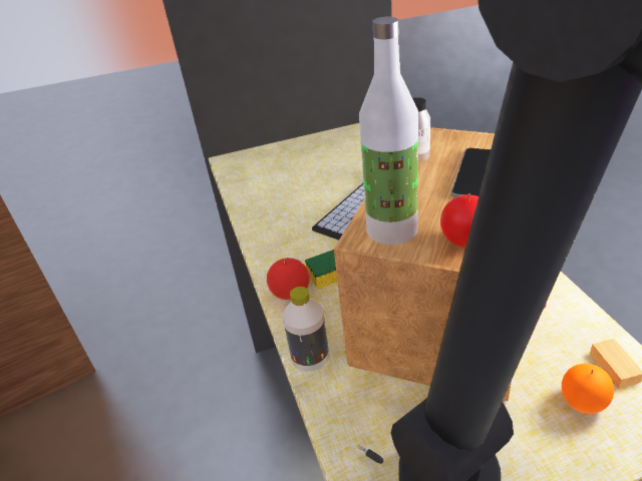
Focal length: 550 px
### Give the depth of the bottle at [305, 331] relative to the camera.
2.9 ft

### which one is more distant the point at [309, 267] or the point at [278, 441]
The point at [278, 441]

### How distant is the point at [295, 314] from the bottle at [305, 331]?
0.1 ft

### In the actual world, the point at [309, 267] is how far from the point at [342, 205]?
0.8 ft

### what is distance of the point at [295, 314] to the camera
2.9 ft

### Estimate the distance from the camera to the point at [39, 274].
6.0 ft

